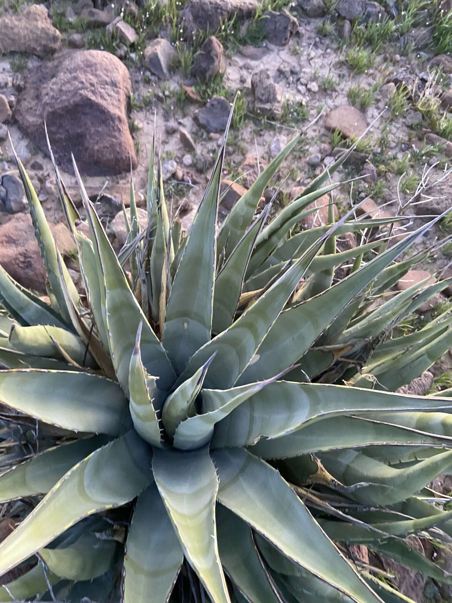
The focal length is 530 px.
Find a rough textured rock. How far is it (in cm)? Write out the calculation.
Position in the image: (81, 111)
Edges: (51, 62), (118, 173)
Size in the image = √((118 - 51)² + (173 - 62)²) = 130 px
Actual size ≈ 25.8 cm
Distance = focal length × actual size / size in the image = 530 × 25.8 / 130 = 105.2 cm
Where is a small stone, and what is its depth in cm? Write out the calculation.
Position in the image: (266, 94)
Edges: (258, 71), (273, 116)
Size in the image = √((273 - 258)² + (116 - 71)²) = 47 px
Actual size ≈ 10.5 cm
Distance = focal length × actual size / size in the image = 530 × 10.5 / 47 = 118.4 cm
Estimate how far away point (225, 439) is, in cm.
56.5
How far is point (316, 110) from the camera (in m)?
1.194
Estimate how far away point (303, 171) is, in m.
1.124
